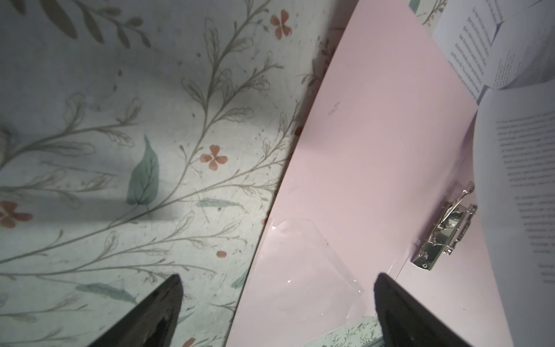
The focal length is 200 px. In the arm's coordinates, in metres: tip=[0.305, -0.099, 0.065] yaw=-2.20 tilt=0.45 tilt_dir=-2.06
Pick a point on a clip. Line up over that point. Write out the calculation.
Clip: pixel (444, 237)
Where the gripper would land: (242, 222)
Gap right in the picture ≈ 0.283 m
Gap up in the picture ≈ -0.102 m
Picture right, in the arm's axes = (cos(yaw), sin(yaw)) = (cos(-2.20), sin(-2.20)) = (-0.589, -0.808)
Picture up, in the arm's axes = (-sin(yaw), cos(yaw)) = (0.808, -0.589)
Move = gap right × picture right + gap up × picture up = 0.283 × (-0.589, -0.808) + (-0.102) × (0.808, -0.589) = (-0.249, -0.169) m
Goal = tip + move = (0.305, -0.099) + (-0.249, -0.169) = (0.056, -0.268) m
Distance to move = √((-0.249)² + (-0.169)²) = 0.301 m
Lined up before the move (within 0.02 m)? 0.301 ≥ 0.02, so no
